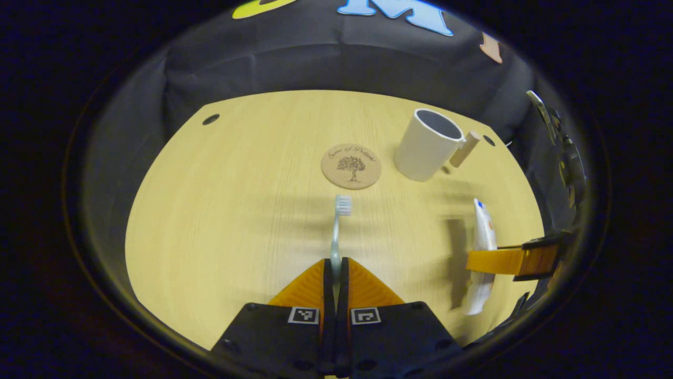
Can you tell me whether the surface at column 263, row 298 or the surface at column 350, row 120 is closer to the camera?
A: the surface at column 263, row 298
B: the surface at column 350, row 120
A: the surface at column 263, row 298
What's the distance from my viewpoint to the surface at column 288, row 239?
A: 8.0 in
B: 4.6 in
A: 8.0 in
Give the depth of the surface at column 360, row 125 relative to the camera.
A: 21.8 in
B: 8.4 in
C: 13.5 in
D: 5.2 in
C: 13.5 in
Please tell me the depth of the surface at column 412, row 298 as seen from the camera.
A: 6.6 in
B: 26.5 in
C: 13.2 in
A: 6.6 in
